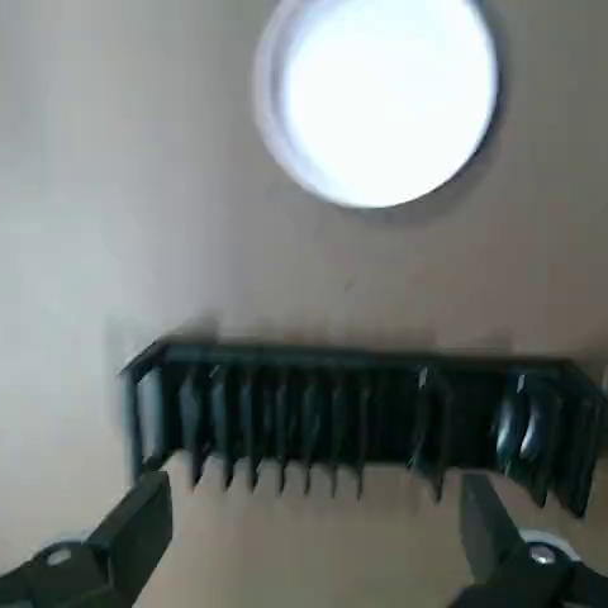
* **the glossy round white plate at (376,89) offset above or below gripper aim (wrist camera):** 0.204 meters up.
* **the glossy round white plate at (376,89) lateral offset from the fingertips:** 0.033 meters right.
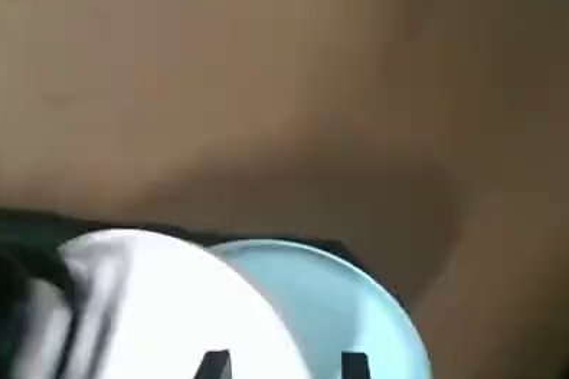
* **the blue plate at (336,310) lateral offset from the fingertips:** 0.018 meters right.
